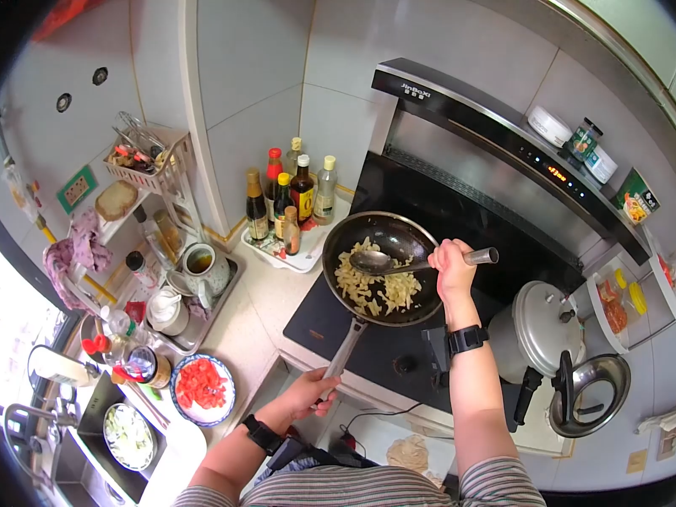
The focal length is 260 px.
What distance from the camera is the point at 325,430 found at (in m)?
1.12

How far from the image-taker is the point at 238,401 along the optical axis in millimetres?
527

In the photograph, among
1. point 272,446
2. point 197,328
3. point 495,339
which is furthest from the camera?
point 197,328

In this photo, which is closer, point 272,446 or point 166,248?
point 272,446

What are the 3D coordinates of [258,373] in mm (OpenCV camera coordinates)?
(-202, 293, 574)

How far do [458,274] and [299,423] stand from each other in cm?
122.8

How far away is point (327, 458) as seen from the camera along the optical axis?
1.355ft

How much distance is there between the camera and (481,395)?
285mm

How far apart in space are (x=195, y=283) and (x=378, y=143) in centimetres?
60.3

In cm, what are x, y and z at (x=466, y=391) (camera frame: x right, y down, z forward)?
(18.3, 20.0, 30.3)

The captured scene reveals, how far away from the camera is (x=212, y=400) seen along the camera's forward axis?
1.629ft

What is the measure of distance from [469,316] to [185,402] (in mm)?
648

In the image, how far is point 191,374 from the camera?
0.52 meters

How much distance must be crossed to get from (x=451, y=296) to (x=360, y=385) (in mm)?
372

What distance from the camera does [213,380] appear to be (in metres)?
0.52

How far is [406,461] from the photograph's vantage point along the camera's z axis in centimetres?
104.5

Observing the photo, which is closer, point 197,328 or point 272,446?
point 272,446

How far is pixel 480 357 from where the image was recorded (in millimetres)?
315

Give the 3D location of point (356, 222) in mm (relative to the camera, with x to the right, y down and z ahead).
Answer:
(52, -87, 731)

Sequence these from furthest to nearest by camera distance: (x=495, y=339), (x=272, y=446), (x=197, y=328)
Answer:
1. (x=197, y=328)
2. (x=495, y=339)
3. (x=272, y=446)

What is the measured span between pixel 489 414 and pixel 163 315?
2.358 feet

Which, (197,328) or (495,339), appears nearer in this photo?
(495,339)

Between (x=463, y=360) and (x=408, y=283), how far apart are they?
0.36 meters
